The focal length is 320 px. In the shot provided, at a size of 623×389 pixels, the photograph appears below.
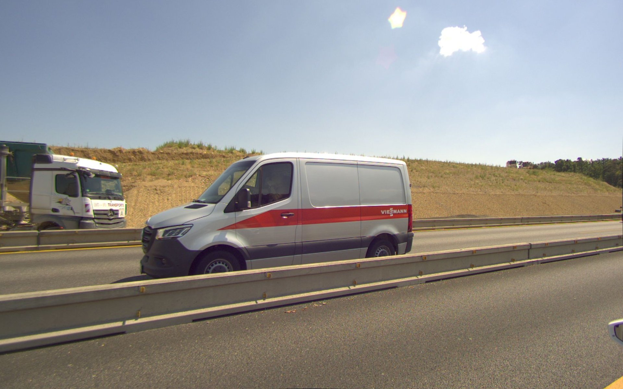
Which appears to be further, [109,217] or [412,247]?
[109,217]

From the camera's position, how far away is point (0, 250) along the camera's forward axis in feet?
26.7

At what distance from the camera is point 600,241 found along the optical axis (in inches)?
390

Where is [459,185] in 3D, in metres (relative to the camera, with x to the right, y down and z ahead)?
(29.05, -2.18, 63.59)

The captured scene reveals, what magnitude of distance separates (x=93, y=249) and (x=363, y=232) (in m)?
7.31

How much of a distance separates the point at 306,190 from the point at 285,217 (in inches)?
35.7

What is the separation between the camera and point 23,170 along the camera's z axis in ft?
43.3

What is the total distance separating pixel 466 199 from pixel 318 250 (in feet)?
194

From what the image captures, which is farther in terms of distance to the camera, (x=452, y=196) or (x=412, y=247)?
(x=452, y=196)

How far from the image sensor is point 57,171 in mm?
11583

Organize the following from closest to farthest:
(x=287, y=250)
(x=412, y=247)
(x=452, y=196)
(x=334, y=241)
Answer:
(x=287, y=250) → (x=334, y=241) → (x=412, y=247) → (x=452, y=196)

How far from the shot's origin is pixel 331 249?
5868 millimetres

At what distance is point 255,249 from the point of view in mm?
5140

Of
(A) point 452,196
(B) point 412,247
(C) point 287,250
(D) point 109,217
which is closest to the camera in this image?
(C) point 287,250

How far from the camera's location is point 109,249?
335 inches

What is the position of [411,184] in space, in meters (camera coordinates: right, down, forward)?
(2.13, -0.25, 6.97)

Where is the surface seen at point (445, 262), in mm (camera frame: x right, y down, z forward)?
(2520, 1214, 6129)

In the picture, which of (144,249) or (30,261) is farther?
(144,249)

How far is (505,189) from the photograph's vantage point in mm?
69552

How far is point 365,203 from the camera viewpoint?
6.21 m

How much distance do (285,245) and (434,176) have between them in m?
70.7

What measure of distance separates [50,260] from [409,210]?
25.7ft

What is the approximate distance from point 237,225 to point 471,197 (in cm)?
6210
